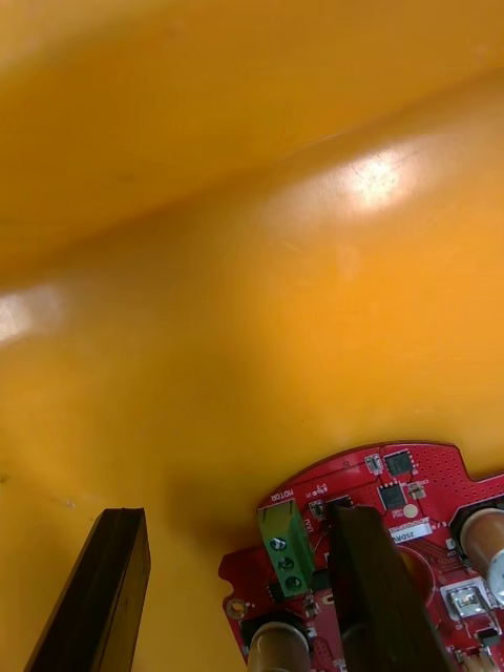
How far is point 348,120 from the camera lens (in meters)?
0.09

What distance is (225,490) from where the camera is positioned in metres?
0.11

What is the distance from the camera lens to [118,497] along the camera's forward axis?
11.4 cm

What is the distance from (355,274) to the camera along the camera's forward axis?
0.10 m

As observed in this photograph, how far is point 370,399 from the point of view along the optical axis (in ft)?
0.34

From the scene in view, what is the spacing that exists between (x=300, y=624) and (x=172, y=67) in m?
0.14

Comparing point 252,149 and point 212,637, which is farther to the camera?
point 212,637

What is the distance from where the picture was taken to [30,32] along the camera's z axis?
9.0cm

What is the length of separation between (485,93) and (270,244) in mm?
56

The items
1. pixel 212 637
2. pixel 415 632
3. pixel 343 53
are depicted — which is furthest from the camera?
pixel 212 637

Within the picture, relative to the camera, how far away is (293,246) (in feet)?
0.32

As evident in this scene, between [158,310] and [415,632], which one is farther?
[158,310]

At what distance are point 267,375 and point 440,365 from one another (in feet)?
0.14

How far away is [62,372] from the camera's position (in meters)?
0.11

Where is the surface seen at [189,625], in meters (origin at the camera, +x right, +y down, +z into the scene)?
(-0.016, 0.090, 0.123)

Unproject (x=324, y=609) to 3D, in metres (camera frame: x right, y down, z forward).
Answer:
(0.022, 0.075, 0.108)
